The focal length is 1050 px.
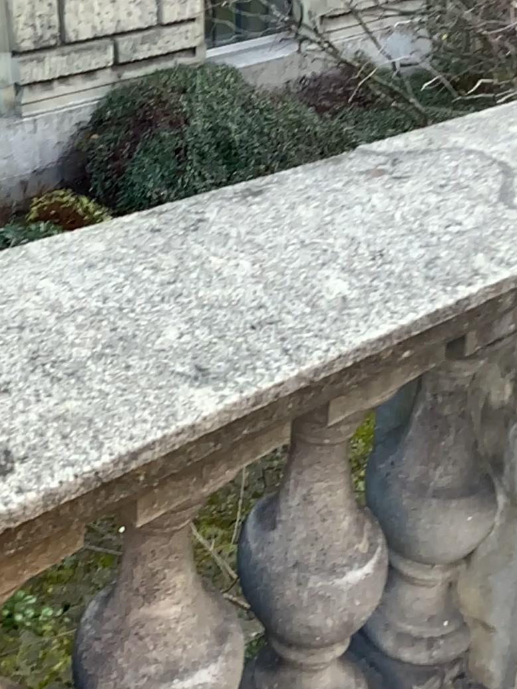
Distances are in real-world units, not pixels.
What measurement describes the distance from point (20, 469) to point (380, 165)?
0.67 metres

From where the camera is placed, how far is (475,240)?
3.70 feet

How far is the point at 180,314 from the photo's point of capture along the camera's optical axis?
94 centimetres

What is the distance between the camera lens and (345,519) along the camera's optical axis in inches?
54.0

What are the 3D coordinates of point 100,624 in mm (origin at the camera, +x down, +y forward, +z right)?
(314, 1237, -178)

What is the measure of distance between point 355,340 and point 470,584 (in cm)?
83

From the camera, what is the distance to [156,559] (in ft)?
3.94

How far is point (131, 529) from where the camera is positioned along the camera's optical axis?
1.18 m

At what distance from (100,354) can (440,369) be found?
69 cm

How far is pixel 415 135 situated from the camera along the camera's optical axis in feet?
4.55

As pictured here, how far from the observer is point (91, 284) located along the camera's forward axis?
0.96 metres

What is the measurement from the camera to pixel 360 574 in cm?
139

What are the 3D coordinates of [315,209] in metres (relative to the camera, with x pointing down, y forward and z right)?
(-0.15, 1.15, 0.06)

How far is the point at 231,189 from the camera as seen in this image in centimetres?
118

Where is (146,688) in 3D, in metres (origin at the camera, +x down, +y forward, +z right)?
(0.38, 1.24, -0.13)
